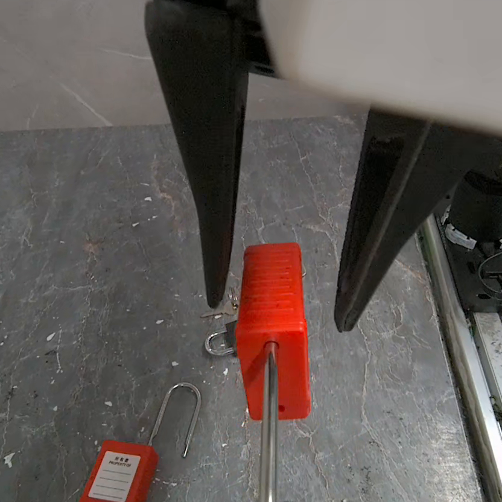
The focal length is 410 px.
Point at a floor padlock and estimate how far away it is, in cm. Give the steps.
Pixel: (119, 483)
Endpoints: (102, 444), (151, 479)
Size in pixels = √((151 − 102)² + (479 − 444)²) = 60 px
True size ≈ 4.4 cm
Depth = focal length × true size ÷ size in pixels = 410 × 4.4 ÷ 60 = 30.1 cm
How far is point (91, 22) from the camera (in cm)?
60.8
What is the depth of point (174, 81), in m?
0.094
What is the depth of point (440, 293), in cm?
39.3
